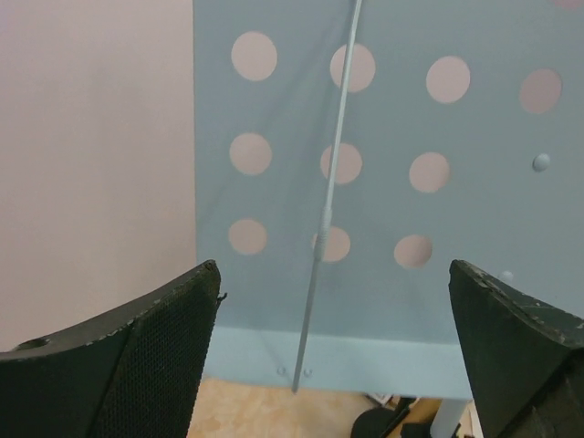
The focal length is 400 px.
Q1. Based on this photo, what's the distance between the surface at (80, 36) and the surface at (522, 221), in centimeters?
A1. 42.9 cm

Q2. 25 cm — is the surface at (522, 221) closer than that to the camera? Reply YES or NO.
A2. YES

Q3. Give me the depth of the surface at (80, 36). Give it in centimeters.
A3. 40.6 cm

